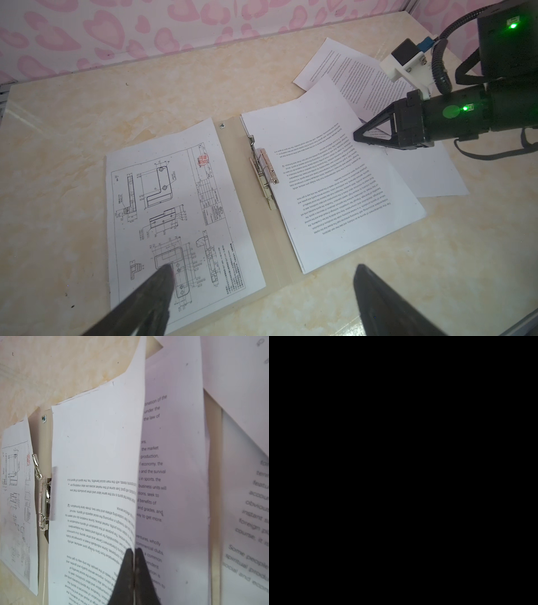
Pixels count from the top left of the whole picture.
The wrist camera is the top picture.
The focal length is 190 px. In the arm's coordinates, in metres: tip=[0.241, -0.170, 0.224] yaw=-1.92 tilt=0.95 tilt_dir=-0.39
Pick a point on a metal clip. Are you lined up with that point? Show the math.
Metal clip: at (263, 171)
Where the gripper would land, going straight down: (253, 275)
Error right in the image ≈ 0.018 m
Error up in the image ≈ 0.156 m
Image right, in the arm's axes = (cos(yaw), sin(yaw)) = (cos(-1.92), sin(-1.92)) = (-0.342, -0.940)
Image up, in the arm's axes = (-sin(yaw), cos(yaw)) = (0.940, -0.342)
Move = error right * image right + error up * image up = 0.018 * (-0.342, -0.940) + 0.156 * (0.940, -0.342) = (0.140, -0.070) m
Target = tip + move = (0.241, -0.170) + (0.140, -0.070) = (0.381, -0.240) m
Distance to move = sqrt(0.140^2 + (-0.070)^2) = 0.157 m
Lined up (within 0.02 m)? 0.157 >= 0.02, so no
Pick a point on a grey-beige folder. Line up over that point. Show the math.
Grey-beige folder: at (233, 162)
Where the gripper would land, going straight down: (253, 275)
Error right in the image ≈ -0.040 m
Error up in the image ≈ 0.177 m
Image right, in the arm's axes = (cos(yaw), sin(yaw)) = (cos(-1.92), sin(-1.92)) = (-0.342, -0.940)
Image up, in the arm's axes = (-sin(yaw), cos(yaw)) = (0.940, -0.342)
Move = error right * image right + error up * image up = -0.040 * (-0.342, -0.940) + 0.177 * (0.940, -0.342) = (0.180, -0.023) m
Target = tip + move = (0.241, -0.170) + (0.180, -0.023) = (0.421, -0.193) m
Distance to move = sqrt(0.180^2 + (-0.023)^2) = 0.181 m
Lined up before the move (within 0.02 m)? 0.181 >= 0.02, so no
